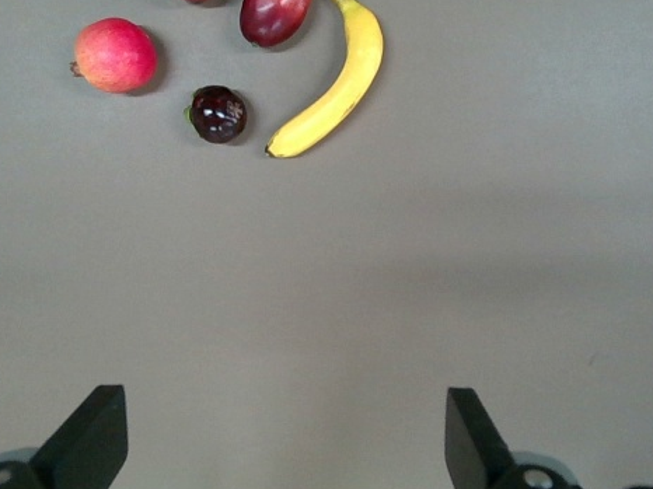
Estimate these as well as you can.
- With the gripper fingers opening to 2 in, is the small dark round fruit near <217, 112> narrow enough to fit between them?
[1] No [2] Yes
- [1] No
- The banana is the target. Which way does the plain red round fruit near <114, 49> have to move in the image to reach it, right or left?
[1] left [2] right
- [2] right
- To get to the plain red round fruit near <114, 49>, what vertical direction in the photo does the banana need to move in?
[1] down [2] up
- [2] up
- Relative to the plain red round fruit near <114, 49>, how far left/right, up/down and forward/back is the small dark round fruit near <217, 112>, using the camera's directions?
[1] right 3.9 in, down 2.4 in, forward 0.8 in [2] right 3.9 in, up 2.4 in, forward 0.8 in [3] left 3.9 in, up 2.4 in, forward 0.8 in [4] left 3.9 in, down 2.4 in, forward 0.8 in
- [1] right 3.9 in, down 2.4 in, forward 0.8 in
